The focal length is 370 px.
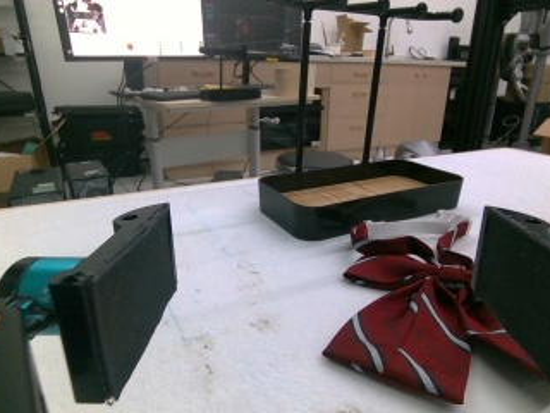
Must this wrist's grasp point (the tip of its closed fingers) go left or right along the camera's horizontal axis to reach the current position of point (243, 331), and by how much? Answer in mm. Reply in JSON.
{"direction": "left", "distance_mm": 31}

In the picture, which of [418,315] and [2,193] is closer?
[418,315]

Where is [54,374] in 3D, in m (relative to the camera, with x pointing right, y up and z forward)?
(-0.102, -0.078, 0.175)

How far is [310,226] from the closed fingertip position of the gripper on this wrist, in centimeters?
19.1

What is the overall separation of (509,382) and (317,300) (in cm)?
10.6

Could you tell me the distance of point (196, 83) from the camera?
8.027 ft

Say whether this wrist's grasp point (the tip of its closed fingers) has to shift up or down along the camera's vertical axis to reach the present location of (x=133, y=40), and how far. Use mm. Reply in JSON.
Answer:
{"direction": "up", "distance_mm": 692}

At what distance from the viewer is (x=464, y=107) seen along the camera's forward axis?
159.7 cm

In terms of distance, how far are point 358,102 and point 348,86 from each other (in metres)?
0.163

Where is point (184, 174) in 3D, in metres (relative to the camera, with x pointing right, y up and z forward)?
(-0.646, 0.229, 2.707)

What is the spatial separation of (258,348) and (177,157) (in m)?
1.823

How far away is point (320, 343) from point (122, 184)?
2566 mm

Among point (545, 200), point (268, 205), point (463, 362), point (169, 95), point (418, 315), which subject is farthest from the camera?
point (169, 95)

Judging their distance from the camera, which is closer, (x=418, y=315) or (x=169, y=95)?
(x=418, y=315)

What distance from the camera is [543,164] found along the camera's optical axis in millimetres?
562

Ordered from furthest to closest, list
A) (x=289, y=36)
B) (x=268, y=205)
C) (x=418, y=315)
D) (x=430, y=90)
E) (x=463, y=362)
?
(x=430, y=90) → (x=289, y=36) → (x=268, y=205) → (x=418, y=315) → (x=463, y=362)

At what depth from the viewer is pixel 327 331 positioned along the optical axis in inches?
8.02

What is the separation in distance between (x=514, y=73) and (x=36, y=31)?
3646mm

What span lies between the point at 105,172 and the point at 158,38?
619 mm

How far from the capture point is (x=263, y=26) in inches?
74.41

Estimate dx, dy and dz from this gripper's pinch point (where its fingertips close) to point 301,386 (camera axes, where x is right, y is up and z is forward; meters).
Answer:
(-0.001, -0.074, 0.055)

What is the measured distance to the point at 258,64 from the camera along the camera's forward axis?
7.695ft

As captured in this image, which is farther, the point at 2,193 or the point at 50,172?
the point at 2,193

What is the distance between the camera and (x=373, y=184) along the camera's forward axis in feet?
1.381

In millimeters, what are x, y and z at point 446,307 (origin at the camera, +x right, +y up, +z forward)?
(100, -59, 214)

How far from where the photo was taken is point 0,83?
2.566 meters

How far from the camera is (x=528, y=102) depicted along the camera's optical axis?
10.043 ft
